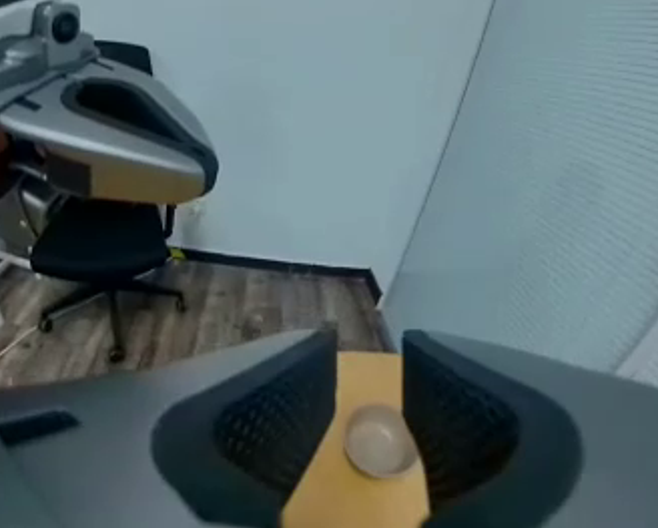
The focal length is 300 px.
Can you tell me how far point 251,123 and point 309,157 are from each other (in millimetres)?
321

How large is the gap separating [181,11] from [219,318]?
4.674ft

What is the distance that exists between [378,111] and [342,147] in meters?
0.246

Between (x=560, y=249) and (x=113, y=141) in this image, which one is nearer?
(x=113, y=141)

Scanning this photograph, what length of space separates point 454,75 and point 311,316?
56.18 inches

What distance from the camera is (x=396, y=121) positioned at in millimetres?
1274

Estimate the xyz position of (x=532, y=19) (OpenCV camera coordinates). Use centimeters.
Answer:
(72.2, -82.9, 68.7)

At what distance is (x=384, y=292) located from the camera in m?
1.857

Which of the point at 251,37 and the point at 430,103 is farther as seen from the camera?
the point at 430,103

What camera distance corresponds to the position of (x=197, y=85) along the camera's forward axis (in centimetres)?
115.9

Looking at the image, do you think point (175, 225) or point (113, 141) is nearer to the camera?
point (113, 141)

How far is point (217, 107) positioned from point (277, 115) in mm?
285

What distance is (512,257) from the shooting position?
89.7 cm

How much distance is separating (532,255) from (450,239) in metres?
0.435

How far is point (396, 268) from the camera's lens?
5.887 feet

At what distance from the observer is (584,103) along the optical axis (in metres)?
0.583

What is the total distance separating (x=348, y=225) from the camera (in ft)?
5.420

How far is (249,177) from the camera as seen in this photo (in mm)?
1454

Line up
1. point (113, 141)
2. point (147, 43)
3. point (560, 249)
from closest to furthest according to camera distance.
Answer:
point (113, 141)
point (560, 249)
point (147, 43)

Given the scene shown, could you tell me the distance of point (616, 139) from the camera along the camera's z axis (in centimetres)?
51.5

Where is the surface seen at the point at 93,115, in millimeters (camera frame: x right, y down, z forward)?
(-111, -60, 111)

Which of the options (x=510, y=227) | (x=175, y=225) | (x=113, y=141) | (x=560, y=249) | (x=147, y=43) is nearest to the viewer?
(x=113, y=141)

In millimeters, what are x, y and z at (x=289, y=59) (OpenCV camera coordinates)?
(-192, -869, 1108)
